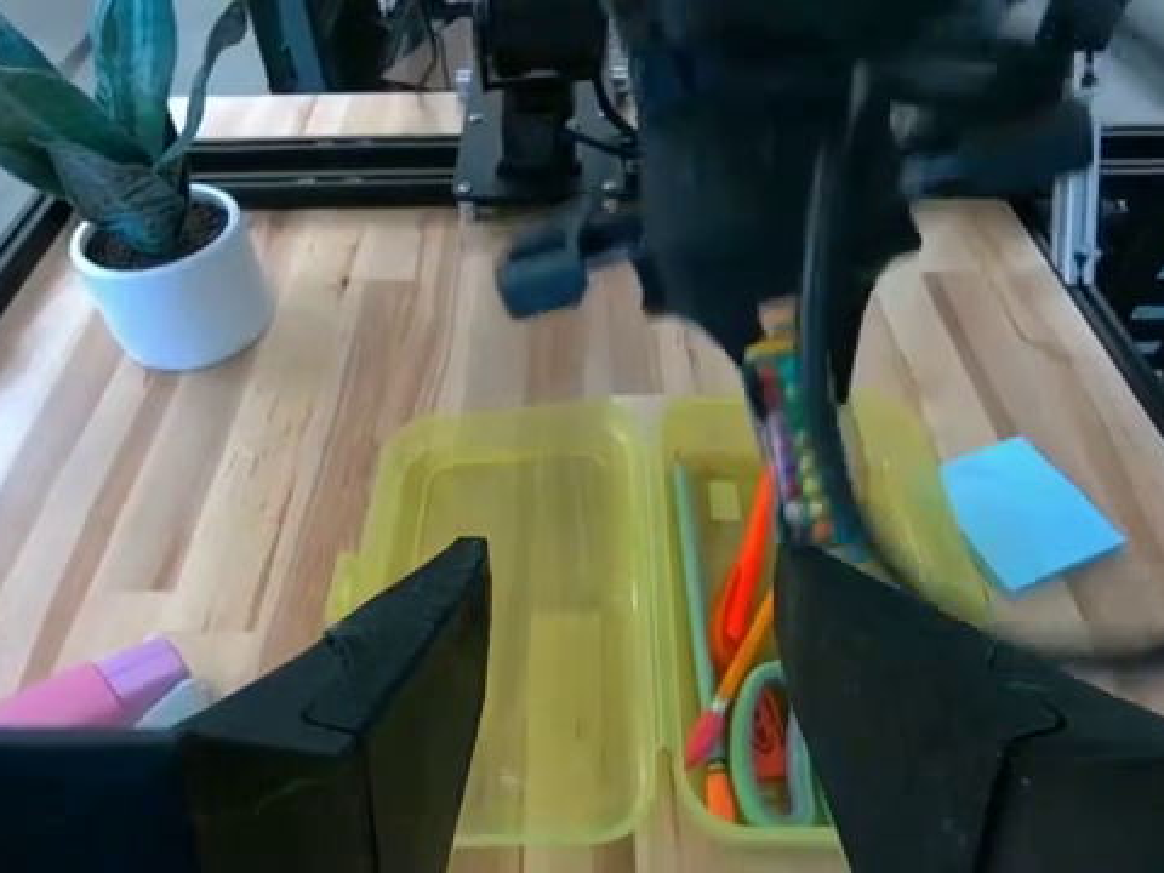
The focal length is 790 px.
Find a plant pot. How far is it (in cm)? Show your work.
Position in the image: (185, 306)
Endpoints: (99, 312), (254, 253)
Span in the image = sqrt((254 - 99)^2 + (312 - 253)^2) = 166 px
Actual span ≈ 9.4 cm
Depth = focal length * actual span / span in the image = 790 * 9.4 / 166 = 44.7 cm
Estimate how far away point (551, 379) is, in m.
0.48
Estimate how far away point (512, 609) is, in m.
0.38
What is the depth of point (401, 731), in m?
0.06
